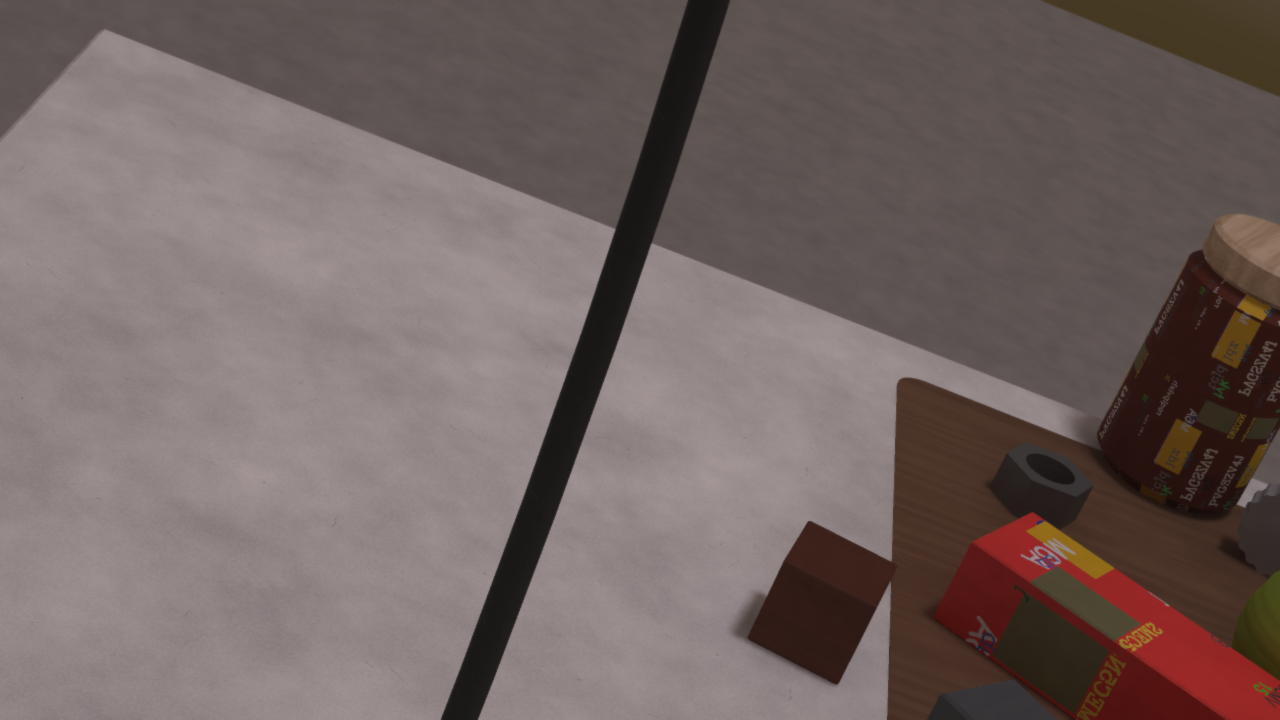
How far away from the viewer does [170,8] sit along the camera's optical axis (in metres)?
3.61

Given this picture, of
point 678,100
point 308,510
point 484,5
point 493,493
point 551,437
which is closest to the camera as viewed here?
point 678,100

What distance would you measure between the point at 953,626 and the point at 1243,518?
18.9 centimetres

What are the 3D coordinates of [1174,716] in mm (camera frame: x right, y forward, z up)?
(177, 847, -118)

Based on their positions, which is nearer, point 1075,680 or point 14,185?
point 1075,680

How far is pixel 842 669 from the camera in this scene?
83.0 centimetres

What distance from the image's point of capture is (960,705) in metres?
0.78

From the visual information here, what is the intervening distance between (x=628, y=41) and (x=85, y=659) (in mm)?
3559

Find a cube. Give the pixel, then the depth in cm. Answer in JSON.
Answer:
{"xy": [822, 602], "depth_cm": 82.4}

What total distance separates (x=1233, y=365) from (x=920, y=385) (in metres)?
0.13

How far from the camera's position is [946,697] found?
78.1 cm

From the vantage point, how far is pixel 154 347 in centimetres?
85.9

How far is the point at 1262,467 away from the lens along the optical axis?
3.63m

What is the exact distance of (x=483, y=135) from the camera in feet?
11.92

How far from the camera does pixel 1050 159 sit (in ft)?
14.71

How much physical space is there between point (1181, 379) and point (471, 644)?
577mm

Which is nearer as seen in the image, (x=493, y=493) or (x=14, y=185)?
(x=493, y=493)

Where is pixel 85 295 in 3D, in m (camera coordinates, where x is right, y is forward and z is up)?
(-0.189, 0.872, 0.022)
